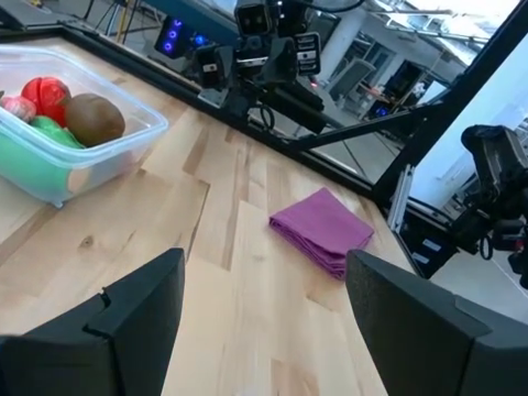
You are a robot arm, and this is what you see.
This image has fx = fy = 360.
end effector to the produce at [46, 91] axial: 297 mm
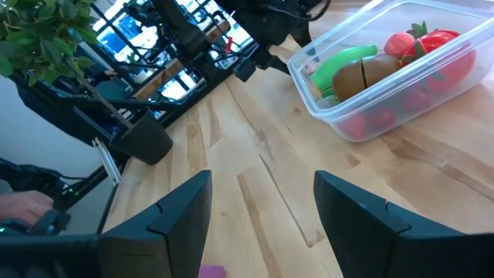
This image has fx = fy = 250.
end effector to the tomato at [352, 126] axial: 130 mm
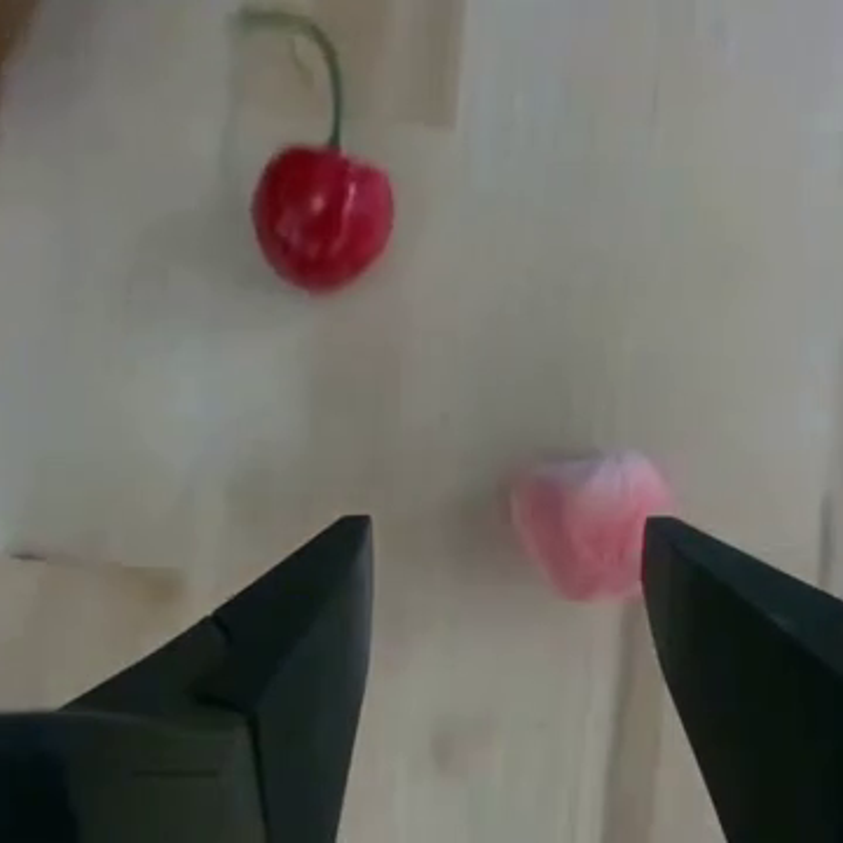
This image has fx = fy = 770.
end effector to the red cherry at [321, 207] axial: 42 mm
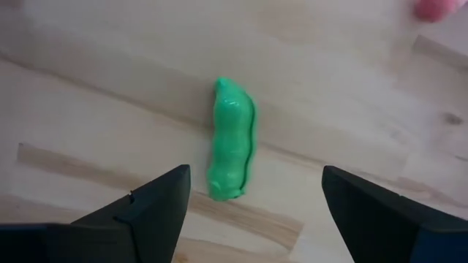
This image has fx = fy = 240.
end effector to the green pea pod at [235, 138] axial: 65 mm
